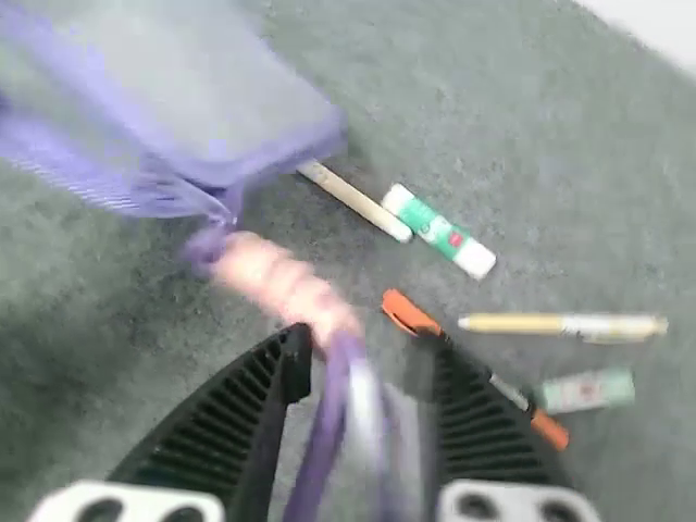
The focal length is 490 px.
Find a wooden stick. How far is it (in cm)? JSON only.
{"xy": [352, 200], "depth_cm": 32.8}
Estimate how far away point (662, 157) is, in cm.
38.4
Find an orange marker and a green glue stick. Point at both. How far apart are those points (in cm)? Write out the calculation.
Orange marker: pixel (411, 314), depth ≈ 30.0 cm
Green glue stick: pixel (438, 231), depth ≈ 32.8 cm
Offset across the image ≈ 5.7 cm
Depth offset = 32.8 - 30.0 = 2.8 cm
Straight-line distance = sqrt(offset across the image^2 + depth offset^2) = sqrt(5.7^2 + 2.8^2) = 6.4 cm
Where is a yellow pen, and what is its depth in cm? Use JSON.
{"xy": [559, 323], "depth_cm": 31.4}
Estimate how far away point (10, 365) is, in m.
0.27
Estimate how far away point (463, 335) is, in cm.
31.1
